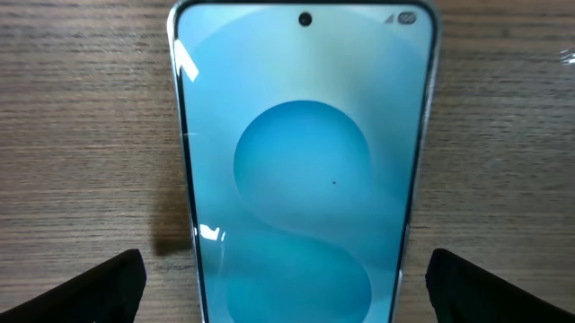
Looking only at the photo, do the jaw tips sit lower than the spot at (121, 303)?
No
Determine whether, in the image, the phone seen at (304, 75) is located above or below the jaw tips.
Above
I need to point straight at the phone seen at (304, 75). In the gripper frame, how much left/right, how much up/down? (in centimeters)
Right by 0.6cm and up by 5.8cm
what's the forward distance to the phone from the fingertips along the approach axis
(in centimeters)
About 1.6cm
